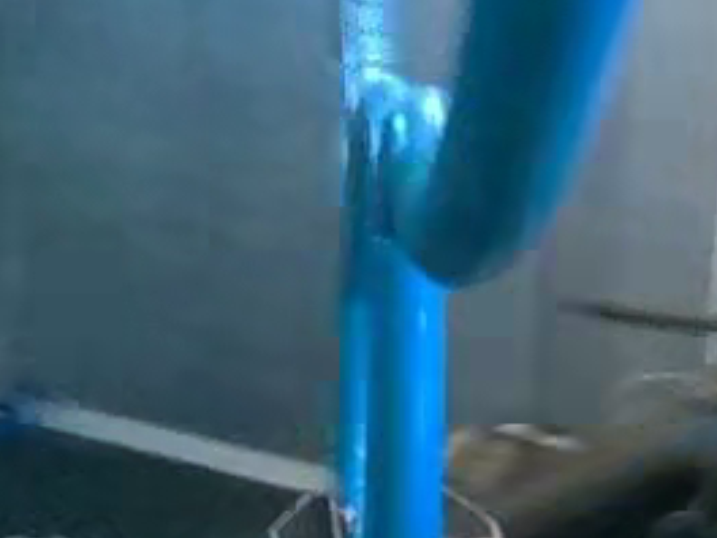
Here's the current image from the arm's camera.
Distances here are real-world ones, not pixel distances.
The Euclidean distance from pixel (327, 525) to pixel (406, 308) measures 0.7 in.
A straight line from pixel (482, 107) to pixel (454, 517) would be 1.5 in long.
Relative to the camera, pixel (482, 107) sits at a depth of 2.7 in.
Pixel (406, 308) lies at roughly 3.1 in from the camera.
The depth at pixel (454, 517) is 3.6 in.
